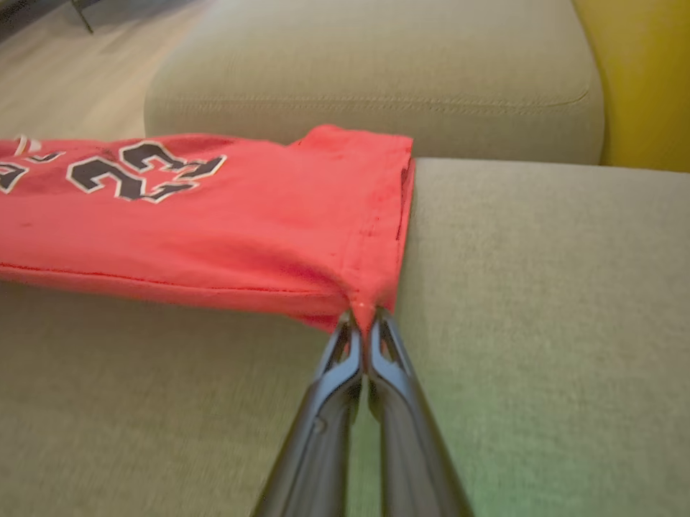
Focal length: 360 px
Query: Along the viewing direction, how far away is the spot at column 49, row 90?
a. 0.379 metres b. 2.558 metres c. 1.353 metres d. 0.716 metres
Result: c.
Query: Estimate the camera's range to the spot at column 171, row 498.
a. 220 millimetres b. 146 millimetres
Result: b.
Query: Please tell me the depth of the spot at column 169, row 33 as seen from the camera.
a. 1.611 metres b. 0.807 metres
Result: a.
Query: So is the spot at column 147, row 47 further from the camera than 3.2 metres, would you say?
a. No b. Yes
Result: a.
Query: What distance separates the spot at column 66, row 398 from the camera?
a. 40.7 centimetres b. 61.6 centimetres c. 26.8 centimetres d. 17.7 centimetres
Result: d.
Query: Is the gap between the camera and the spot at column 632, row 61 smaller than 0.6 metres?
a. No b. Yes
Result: b.
